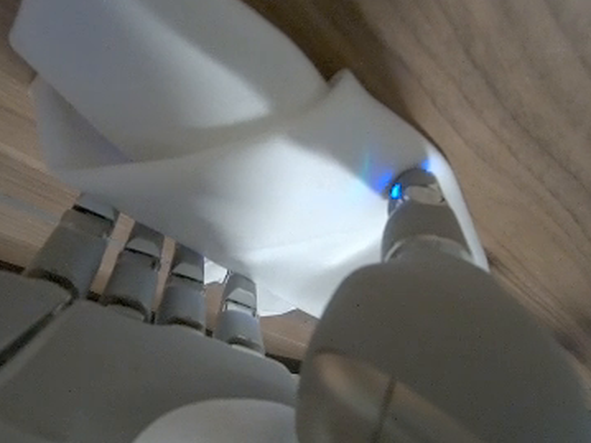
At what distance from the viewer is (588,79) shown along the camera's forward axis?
121 mm

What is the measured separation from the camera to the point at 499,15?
0.349 ft

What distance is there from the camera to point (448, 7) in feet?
0.346

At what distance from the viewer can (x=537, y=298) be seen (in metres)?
0.278

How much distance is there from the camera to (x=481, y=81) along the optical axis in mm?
125

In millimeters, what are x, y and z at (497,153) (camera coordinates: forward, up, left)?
(153, 24, -77)

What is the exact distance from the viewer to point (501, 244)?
0.705ft

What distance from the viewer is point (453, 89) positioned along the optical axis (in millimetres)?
128

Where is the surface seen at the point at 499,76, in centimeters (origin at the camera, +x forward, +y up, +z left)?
(12.3, 4.1, -6.2)

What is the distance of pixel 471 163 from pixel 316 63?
3.17 inches

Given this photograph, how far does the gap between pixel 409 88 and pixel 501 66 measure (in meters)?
0.026

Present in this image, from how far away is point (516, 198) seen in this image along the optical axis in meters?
0.177

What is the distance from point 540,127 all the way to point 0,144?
251 millimetres

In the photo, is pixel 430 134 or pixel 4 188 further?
pixel 4 188

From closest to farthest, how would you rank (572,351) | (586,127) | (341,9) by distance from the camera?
(341,9), (586,127), (572,351)

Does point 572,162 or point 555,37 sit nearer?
point 555,37

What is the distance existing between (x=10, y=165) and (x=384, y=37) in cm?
21.8

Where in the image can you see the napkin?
[213,149]
